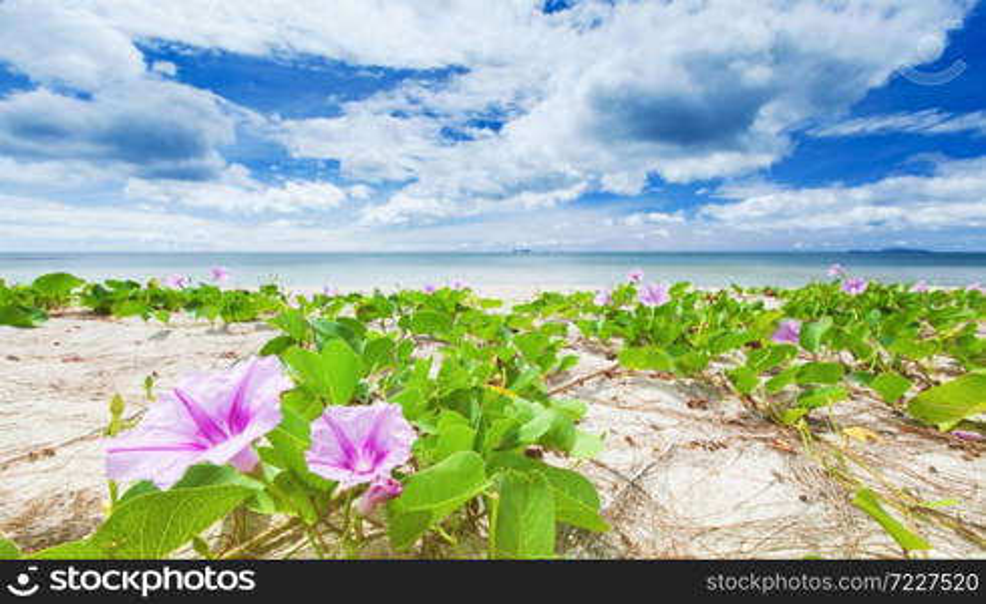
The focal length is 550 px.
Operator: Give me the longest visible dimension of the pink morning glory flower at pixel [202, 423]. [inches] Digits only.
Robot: 2.5
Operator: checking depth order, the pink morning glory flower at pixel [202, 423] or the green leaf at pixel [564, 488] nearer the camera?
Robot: pink morning glory flower
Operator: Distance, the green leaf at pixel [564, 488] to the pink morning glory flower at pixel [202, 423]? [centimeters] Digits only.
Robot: 13.1
